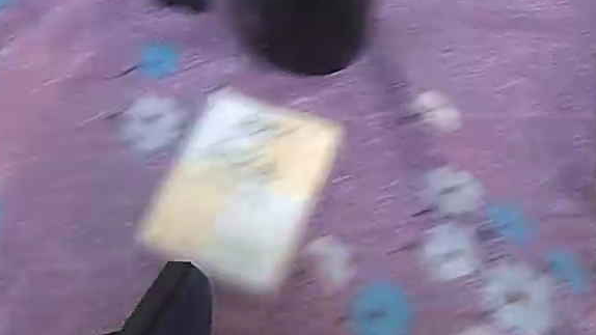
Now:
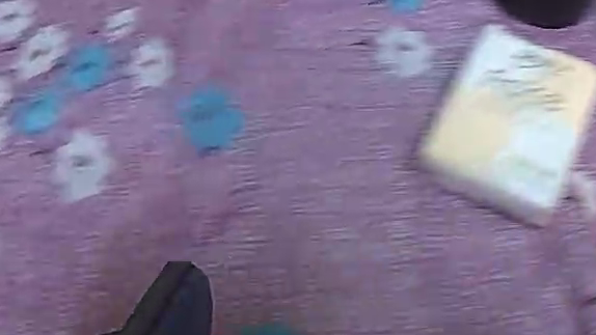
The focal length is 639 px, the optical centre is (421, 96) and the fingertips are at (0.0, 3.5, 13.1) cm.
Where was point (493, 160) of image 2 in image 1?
[205, 241]
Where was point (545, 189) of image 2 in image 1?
[263, 268]
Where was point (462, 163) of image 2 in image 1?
[177, 245]
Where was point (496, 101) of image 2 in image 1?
[214, 175]
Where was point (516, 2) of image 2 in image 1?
[275, 52]
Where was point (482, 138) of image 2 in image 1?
[195, 218]
